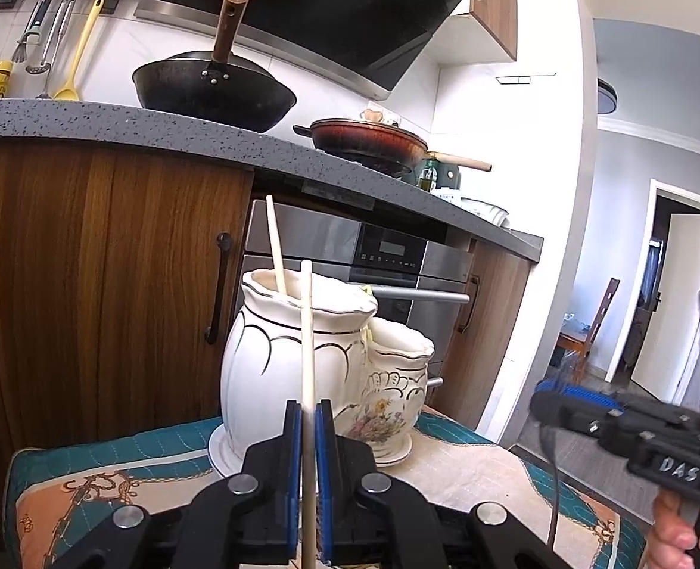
> Range to the white plate @ (224, 451)?
23.5 cm
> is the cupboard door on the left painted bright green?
no, it's brown wood grain
> In terms of distance from the camera, by what margin does point (610, 242) exceed the pale wooden chopstick @ (308, 339)?
269.3 cm
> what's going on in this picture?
a gripper is holding a pale stick in front of two white ceramic jars in a kitchen, with pans up on the counter behind them.
> Estimate the camera's range to the tall white ceramic jar @ (267, 374).
19.3 cm
> Along the viewing direction, how far away is point (256, 195)?
49.0 cm
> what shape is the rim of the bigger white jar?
it's round with a wavy, scalloped edge.
